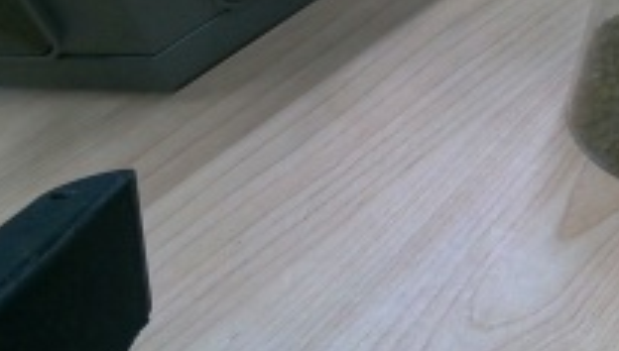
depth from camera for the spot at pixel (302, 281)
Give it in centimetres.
Somewhere near 20.8 centimetres.
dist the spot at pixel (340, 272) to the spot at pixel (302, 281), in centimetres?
Just about 1.3 centimetres.
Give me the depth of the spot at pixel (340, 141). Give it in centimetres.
About 23.3 centimetres.
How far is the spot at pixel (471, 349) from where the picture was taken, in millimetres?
Roughly 190 millimetres.
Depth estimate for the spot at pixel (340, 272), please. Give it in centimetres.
The camera is 20.8 centimetres from the spot at pixel (340, 272).
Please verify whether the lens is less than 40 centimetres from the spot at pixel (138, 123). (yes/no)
Yes
